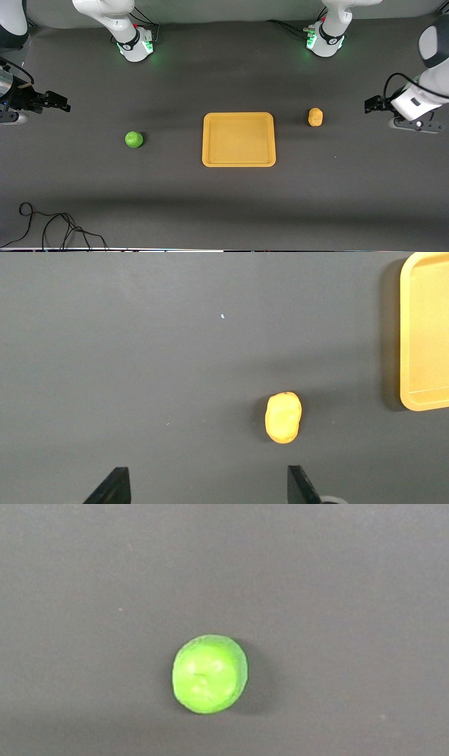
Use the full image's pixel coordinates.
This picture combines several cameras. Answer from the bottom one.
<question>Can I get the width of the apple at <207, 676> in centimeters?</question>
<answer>7.3 cm</answer>
